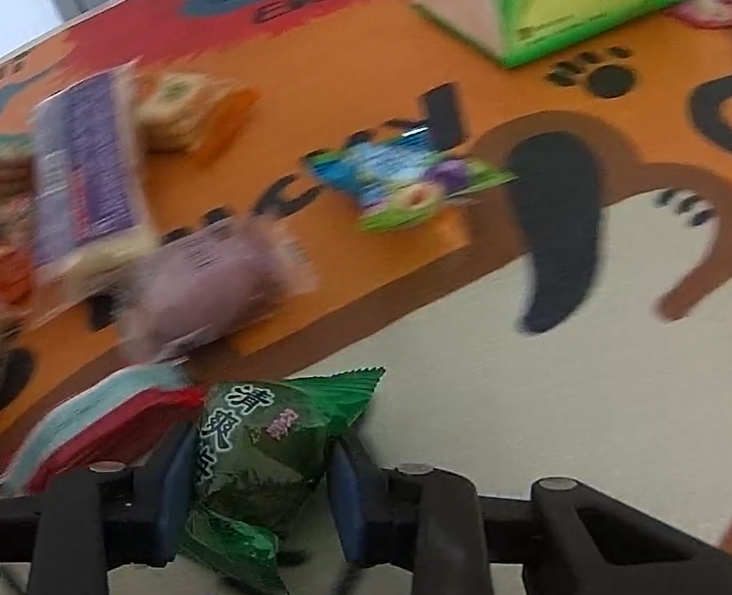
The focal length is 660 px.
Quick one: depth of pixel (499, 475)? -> About 15.7 centimetres
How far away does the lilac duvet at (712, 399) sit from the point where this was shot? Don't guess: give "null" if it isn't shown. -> null
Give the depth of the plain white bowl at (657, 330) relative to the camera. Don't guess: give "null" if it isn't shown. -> null
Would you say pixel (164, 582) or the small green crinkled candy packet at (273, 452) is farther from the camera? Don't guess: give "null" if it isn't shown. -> Pixel (164, 582)
